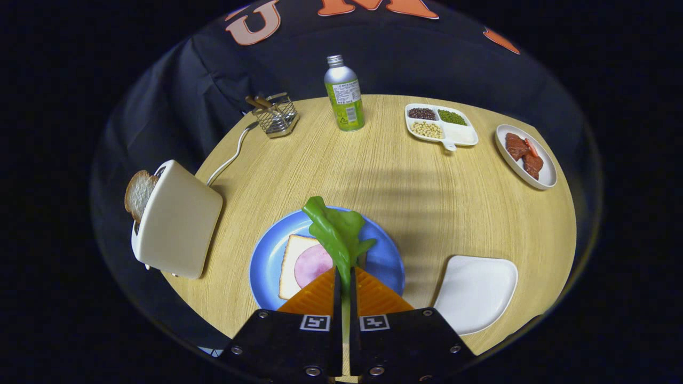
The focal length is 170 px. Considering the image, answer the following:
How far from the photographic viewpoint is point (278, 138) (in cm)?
41.3

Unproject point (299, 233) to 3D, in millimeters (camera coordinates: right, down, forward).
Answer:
(-67, 57, 238)

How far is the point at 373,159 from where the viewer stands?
1.016 ft

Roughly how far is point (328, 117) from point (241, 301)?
20.16 inches

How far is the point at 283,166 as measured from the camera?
0.349 meters

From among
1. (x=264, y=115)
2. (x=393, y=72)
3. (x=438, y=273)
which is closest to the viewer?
(x=438, y=273)

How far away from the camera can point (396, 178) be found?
27.9 centimetres

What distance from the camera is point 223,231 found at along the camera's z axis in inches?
11.35

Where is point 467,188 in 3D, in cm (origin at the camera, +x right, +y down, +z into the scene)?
(20.2, -2.0, 24.1)

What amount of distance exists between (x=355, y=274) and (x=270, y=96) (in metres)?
0.507

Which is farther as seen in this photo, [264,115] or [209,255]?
[264,115]

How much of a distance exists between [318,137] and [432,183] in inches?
10.69

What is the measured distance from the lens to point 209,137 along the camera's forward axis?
0.671m

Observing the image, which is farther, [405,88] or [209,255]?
[405,88]

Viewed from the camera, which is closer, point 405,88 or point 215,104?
point 405,88

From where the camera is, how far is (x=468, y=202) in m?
0.229

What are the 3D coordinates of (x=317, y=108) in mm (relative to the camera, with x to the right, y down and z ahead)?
(-90, -321, 466)

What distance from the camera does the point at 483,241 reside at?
0.191 metres

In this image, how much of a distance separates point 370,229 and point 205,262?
0.346 m

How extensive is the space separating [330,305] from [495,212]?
0.286 m

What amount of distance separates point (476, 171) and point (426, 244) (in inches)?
7.36

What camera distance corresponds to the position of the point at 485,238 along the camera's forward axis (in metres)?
0.193

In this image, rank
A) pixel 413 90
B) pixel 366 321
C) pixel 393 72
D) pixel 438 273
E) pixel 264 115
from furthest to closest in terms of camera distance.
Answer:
pixel 413 90
pixel 393 72
pixel 264 115
pixel 438 273
pixel 366 321
